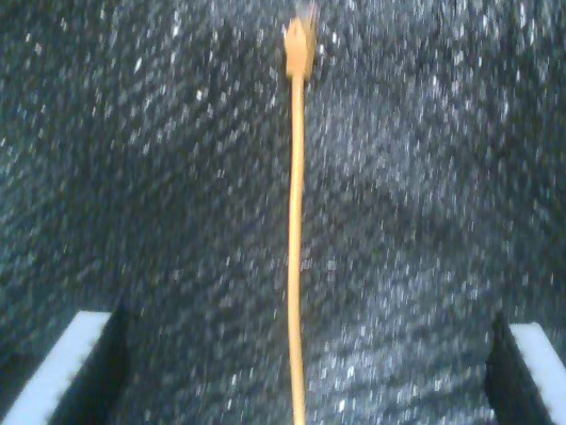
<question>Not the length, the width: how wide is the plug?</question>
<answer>16 mm.</answer>
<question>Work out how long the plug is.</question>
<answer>36 mm.</answer>
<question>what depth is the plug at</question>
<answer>340 mm.</answer>
